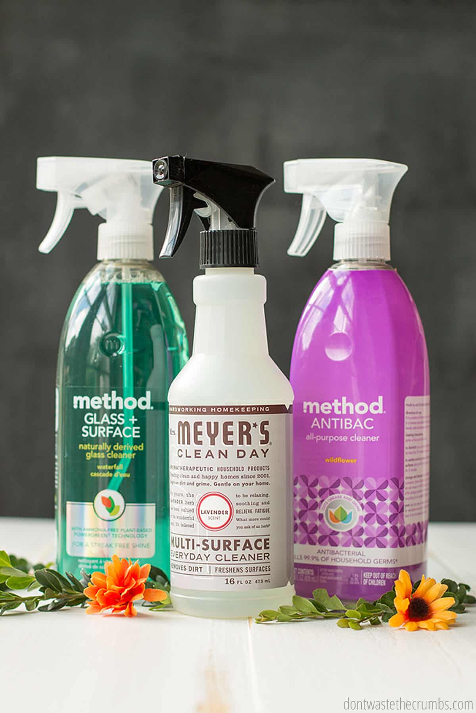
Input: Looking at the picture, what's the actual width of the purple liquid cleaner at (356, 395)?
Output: 8.0 centimetres.
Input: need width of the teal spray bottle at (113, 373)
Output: 7.7 centimetres.
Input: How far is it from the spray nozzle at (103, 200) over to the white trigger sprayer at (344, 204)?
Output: 15.6 centimetres.
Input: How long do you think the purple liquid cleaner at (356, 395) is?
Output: 26.3 centimetres.
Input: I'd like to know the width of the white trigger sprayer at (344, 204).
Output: 7.4 centimetres.
